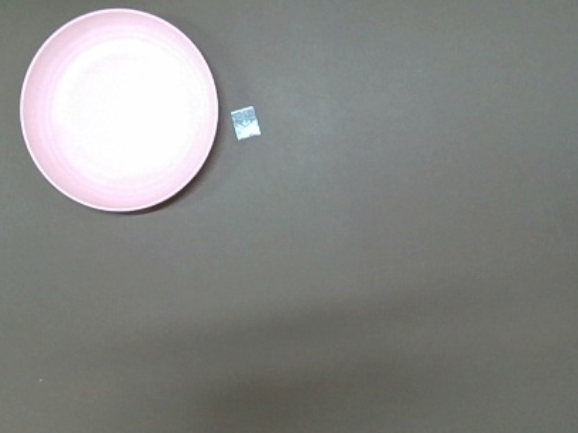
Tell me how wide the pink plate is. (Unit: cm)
19.7

